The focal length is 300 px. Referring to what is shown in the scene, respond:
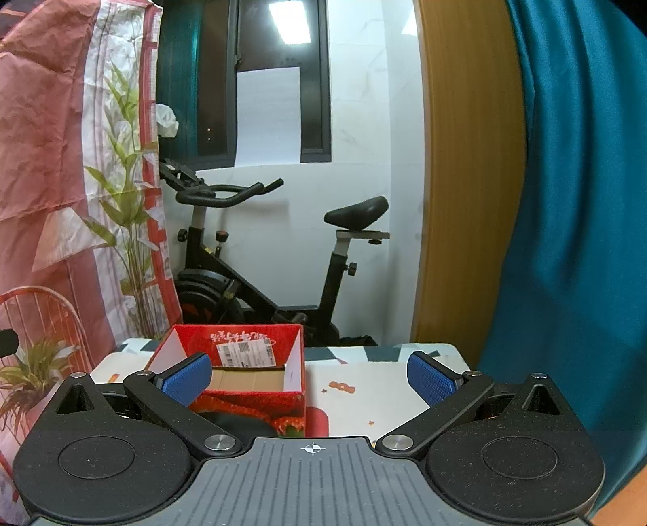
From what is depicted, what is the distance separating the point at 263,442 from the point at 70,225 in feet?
2.553

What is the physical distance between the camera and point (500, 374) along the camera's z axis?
0.505 metres

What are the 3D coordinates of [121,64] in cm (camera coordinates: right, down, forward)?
(-58.2, -66.7, 60.6)

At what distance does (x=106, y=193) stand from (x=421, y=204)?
91.0cm

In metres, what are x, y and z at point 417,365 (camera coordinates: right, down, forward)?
(0.048, 0.038, 0.127)

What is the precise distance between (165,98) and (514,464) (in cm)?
192.1

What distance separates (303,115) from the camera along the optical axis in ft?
4.364

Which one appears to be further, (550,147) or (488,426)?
(550,147)

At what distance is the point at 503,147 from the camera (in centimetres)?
64.6

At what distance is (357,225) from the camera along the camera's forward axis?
40.32 inches

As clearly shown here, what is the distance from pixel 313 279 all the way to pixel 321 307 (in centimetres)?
28.3

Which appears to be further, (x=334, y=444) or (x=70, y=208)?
(x=70, y=208)

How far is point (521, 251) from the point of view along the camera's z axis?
44.3cm

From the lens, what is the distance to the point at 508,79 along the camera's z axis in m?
0.568

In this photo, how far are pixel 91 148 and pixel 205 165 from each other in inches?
35.17

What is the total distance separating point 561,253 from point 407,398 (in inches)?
16.70

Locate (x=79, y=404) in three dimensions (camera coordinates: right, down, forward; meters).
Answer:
(-0.077, 0.041, 0.073)

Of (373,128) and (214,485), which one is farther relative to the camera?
(373,128)

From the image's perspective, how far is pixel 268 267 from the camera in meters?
1.454

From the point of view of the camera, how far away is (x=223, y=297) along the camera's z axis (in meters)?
1.194

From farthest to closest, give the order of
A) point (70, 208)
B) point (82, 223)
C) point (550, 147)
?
point (82, 223)
point (70, 208)
point (550, 147)

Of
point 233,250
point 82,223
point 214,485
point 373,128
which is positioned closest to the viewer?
point 214,485

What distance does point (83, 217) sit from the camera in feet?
1.967
